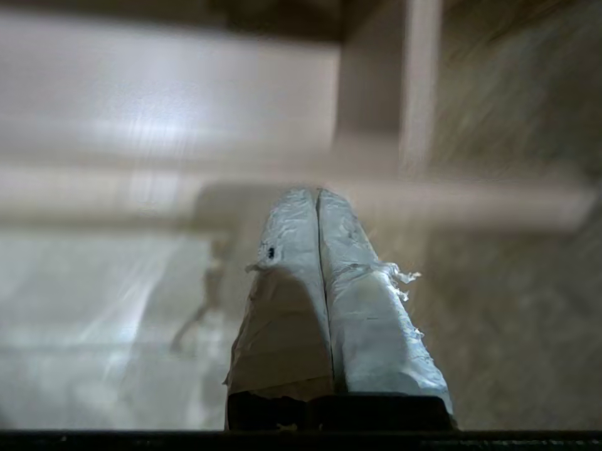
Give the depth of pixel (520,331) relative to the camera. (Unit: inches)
Approximately 11.2 in.

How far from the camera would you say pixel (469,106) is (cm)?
Approximately 34.0 cm.

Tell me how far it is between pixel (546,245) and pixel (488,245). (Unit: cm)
Approximately 5.4 cm.

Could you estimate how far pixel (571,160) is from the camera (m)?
Approximately 0.250 m.

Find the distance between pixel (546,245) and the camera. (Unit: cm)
Approximately 26.7 cm.

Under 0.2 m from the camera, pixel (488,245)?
No.

